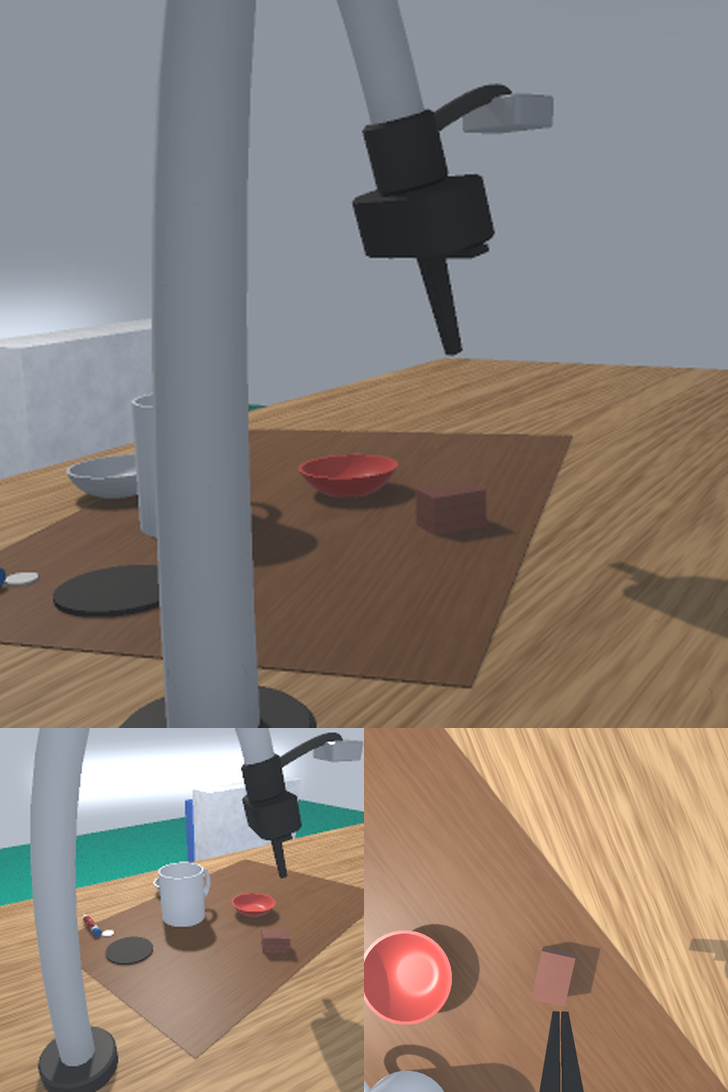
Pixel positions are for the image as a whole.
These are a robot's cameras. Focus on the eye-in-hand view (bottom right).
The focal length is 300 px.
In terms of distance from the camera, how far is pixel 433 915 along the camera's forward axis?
11.97 inches

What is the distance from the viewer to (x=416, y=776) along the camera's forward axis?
0.995 feet

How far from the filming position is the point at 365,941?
307mm

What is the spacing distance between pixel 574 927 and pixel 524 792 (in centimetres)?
14.5

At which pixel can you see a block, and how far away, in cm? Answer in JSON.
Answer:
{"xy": [553, 976], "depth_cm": 27.1}

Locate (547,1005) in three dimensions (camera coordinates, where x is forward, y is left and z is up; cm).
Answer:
(30.1, -0.2, -9.7)

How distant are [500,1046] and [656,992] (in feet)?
0.549

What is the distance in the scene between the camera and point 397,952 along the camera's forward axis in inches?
11.82

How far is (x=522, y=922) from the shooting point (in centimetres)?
30.1

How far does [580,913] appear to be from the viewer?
0.982 ft

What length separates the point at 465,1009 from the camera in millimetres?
304

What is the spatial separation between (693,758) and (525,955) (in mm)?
259

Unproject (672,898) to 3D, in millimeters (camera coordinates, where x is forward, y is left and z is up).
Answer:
(297, -127, 12)

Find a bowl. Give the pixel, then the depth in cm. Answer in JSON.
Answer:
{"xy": [405, 977], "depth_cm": 30.2}

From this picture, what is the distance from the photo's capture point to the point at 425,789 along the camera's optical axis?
0.995ft

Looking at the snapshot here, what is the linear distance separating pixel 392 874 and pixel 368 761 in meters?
0.117
